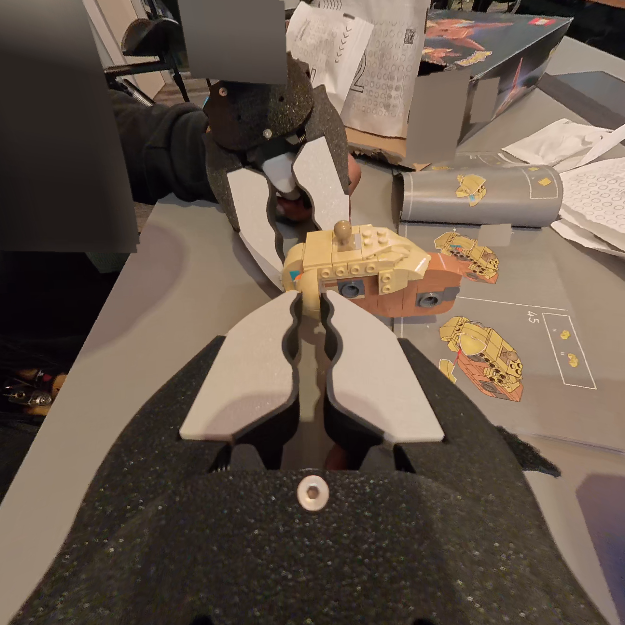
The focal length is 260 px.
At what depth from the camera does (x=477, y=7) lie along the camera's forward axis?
8.836 ft

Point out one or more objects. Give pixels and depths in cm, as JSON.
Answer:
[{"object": "dark printed cardboard box", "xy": [507, 50], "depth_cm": 31.2}, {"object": "roll", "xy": [473, 196], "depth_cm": 22.7}]

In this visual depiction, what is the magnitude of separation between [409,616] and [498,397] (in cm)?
16.2

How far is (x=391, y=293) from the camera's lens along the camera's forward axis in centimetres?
16.3

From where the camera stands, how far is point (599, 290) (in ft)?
0.667

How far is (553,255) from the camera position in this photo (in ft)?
0.739

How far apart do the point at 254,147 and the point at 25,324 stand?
0.234 m

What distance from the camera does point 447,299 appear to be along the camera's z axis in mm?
167

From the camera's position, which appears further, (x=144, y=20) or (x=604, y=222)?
(x=144, y=20)

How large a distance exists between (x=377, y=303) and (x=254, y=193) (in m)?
0.111

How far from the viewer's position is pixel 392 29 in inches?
11.22

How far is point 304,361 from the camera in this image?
188 millimetres

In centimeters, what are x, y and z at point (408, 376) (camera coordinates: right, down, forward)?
(2.9, 1.9, 8.0)

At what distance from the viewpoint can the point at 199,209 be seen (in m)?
0.303

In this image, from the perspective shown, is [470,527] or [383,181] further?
[383,181]

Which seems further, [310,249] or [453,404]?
[310,249]

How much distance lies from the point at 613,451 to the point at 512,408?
0.164ft

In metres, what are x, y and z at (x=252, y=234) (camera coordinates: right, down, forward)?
(-0.041, -0.053, 0.179)
